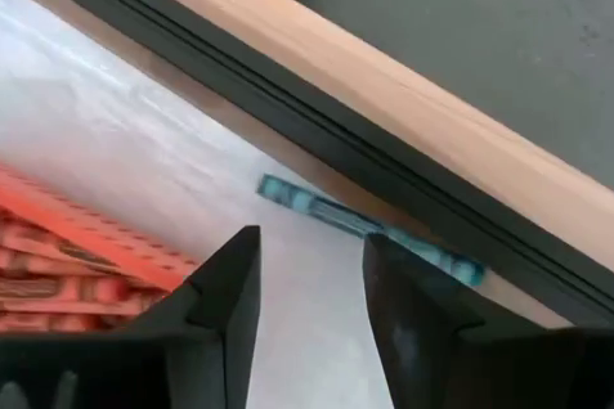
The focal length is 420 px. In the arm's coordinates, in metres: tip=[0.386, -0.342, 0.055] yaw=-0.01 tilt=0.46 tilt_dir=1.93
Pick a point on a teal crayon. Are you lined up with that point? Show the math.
Teal crayon: pixel (283, 192)
Where the gripper would land: (321, 236)
Error right in the image ≈ -0.014 m
Error up in the image ≈ 0.018 m
Image right, in the arm's axes = (cos(yaw), sin(yaw)) = (cos(-0.01), sin(-0.01)) = (1.000, -0.010)
Image up, in the arm's axes = (-sin(yaw), cos(yaw)) = (0.010, 1.000)
Move = error right × image right + error up × image up = -0.014 × (1.000, -0.010) + 0.018 × (0.010, 1.000) = (-0.014, 0.018) m
New position = tip + move = (0.386, -0.342) + (-0.014, 0.018) = (0.372, -0.324) m
Length of the move = √((-0.014)² + 0.018²) = 0.023 m
Lined up (within 0.02 m)? 0.023 ≥ 0.02, so no
